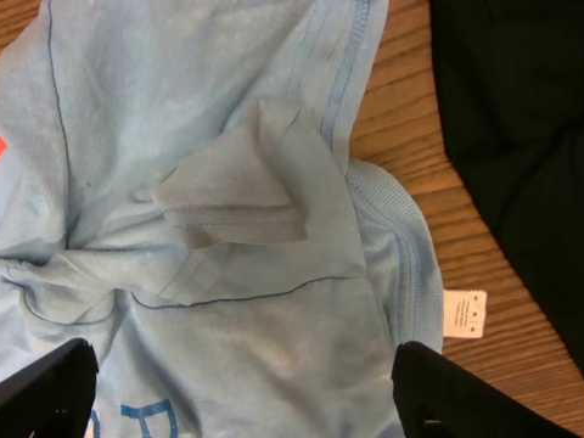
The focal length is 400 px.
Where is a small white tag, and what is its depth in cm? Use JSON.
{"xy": [464, 302], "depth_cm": 20.7}
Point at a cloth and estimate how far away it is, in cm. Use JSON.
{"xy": [129, 206], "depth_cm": 19.2}
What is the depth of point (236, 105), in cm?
19.5
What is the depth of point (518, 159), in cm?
18.5
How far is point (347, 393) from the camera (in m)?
0.20
